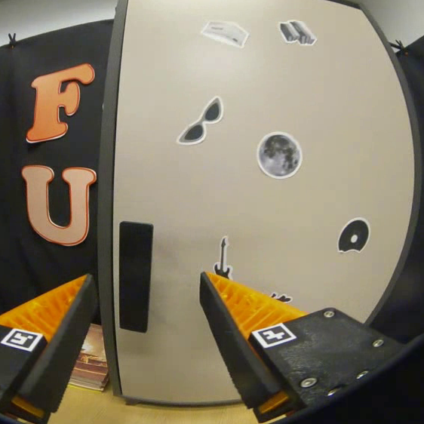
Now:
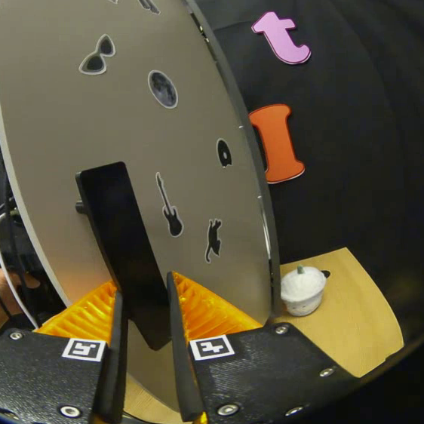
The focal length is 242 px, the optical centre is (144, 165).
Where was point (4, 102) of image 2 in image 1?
moved
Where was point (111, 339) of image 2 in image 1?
on the gripper
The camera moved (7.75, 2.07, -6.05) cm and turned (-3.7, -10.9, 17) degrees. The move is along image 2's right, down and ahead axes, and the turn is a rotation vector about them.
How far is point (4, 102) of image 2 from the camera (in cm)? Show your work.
Same point in image 1: it moved, so can't triangulate
Depth ≈ 11.3 cm
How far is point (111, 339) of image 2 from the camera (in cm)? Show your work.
Same point in image 1: it moves with the camera, so can't triangulate
Depth ≈ 7.4 cm
